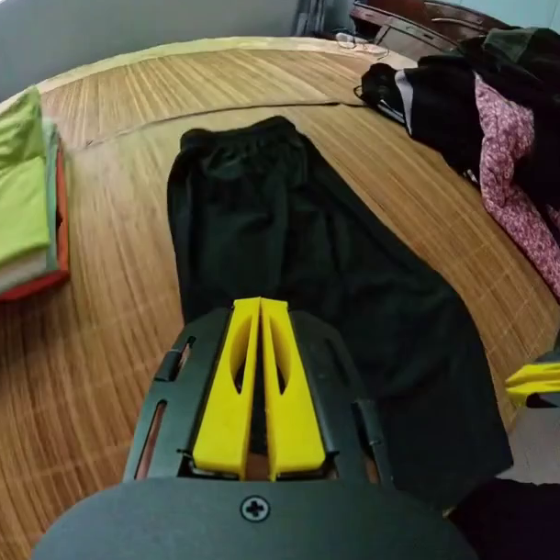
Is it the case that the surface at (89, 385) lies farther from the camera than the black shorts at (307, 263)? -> no
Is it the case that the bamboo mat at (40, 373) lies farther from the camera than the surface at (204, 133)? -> no
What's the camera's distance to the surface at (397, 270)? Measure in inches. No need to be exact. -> 13 in
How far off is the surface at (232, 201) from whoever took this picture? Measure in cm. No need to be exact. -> 32 cm
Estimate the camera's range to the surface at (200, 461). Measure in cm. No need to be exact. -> 5 cm
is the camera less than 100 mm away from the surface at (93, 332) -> no
